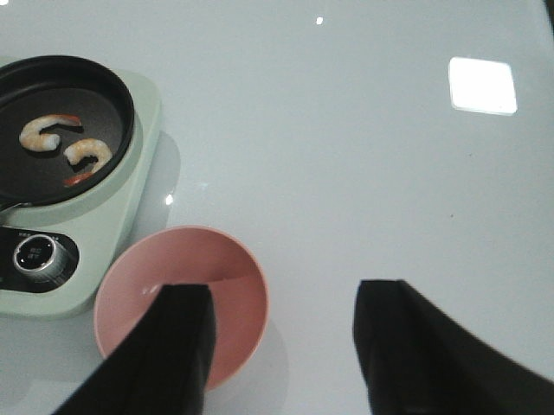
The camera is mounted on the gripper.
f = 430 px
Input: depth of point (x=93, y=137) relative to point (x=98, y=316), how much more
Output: 8.4 centimetres
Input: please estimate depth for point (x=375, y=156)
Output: 48.8 centimetres
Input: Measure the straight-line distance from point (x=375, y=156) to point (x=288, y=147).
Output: 10.0 centimetres
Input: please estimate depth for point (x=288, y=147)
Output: 48.8 centimetres
